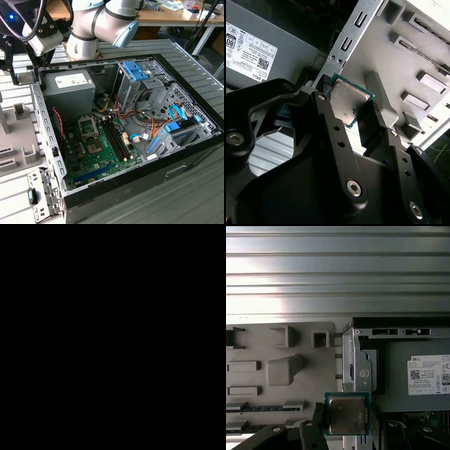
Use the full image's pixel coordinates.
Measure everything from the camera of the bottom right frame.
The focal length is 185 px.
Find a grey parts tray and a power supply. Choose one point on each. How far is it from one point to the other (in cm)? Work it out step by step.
Grey parts tray: at (321, 375), depth ≈ 35.2 cm
Power supply: at (433, 366), depth ≈ 20.1 cm
Offset in the image plane ≈ 13.9 cm
Depth offset = 35.2 - 20.1 = 15.1 cm
Distance = sqrt(offset in the image plane^2 + depth offset^2) = sqrt(13.9^2 + 15.1^2) = 20.5 cm
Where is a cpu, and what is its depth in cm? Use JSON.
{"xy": [347, 414], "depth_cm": 15.1}
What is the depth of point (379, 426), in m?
0.117
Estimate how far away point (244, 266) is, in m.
0.358
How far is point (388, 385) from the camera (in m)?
0.199
